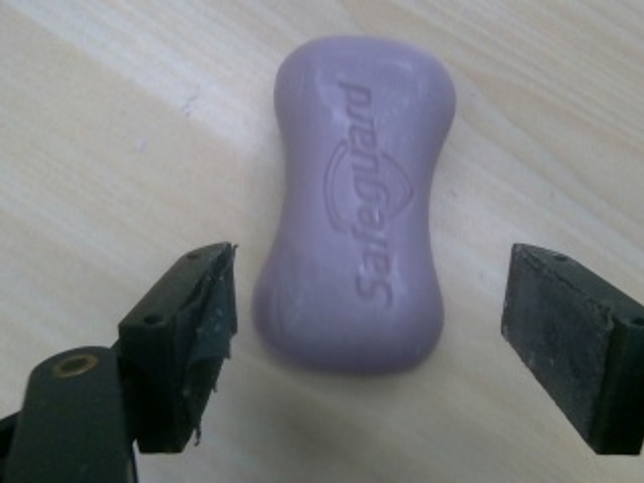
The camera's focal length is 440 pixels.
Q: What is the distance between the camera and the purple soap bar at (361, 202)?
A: ~117 millimeters
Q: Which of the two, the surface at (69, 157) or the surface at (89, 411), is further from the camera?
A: the surface at (69, 157)
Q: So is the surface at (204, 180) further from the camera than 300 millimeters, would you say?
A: no
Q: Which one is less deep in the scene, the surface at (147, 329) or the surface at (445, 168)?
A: the surface at (147, 329)
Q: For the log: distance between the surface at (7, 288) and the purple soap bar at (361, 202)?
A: ~114 millimeters
